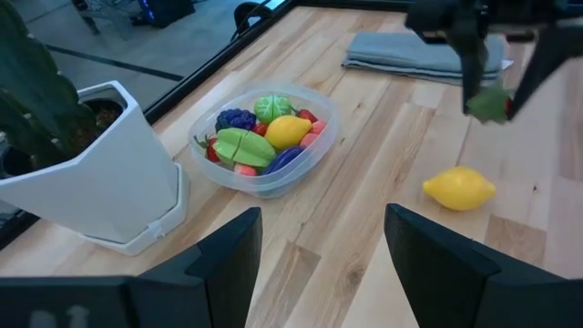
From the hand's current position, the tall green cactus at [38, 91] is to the left.
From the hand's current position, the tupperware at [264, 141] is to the left.
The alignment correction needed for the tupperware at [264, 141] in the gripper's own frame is 4.7cm to the left and 3.8cm down.
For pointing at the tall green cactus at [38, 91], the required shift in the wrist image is up.
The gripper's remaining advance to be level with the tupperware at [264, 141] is 25.0cm.
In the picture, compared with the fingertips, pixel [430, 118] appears higher.
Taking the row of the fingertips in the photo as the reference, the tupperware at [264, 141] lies above it.
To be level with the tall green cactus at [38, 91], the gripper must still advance 13.6cm.
